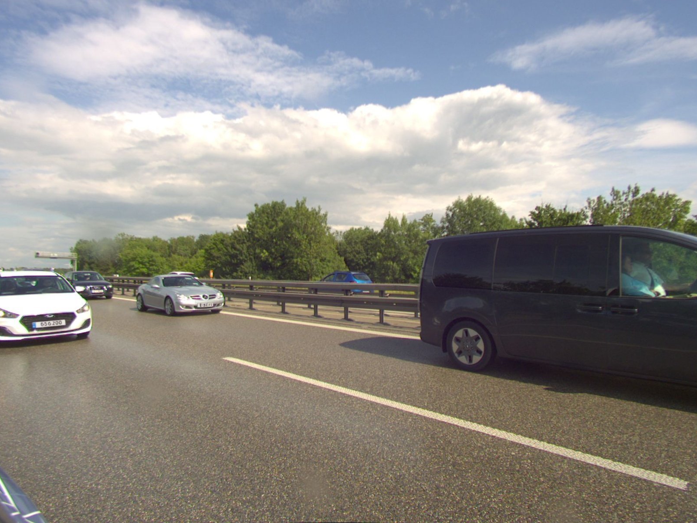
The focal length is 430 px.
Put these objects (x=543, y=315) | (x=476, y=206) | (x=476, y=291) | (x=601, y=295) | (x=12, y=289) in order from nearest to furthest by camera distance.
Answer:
(x=601, y=295), (x=543, y=315), (x=476, y=291), (x=12, y=289), (x=476, y=206)

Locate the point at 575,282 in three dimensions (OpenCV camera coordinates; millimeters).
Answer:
(2670, 235, 5178)

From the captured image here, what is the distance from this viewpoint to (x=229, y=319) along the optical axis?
12.9 metres

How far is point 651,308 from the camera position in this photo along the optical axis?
470cm

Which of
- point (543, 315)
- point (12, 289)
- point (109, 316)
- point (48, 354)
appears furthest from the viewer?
point (109, 316)

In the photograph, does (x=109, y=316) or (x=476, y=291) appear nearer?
(x=476, y=291)

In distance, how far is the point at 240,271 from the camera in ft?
201

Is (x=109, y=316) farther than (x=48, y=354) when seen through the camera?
Yes

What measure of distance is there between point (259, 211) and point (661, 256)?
204 ft

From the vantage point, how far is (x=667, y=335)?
4.58 m

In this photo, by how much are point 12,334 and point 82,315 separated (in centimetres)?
129

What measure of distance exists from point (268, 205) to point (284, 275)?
13.0 metres

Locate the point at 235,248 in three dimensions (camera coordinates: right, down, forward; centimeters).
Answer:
(-1593, -182, 6087)

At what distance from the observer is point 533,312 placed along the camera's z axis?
548 centimetres

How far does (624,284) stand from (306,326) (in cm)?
700

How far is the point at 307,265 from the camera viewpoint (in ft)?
179

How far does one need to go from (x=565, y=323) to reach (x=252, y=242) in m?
59.4

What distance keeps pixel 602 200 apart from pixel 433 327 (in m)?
31.6

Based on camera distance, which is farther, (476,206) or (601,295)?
(476,206)

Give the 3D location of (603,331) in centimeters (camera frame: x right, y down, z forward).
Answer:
(288, 76, 496)

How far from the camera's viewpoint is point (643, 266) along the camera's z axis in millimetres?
4748

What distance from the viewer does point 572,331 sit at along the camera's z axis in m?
5.21

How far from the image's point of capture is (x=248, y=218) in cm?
6340
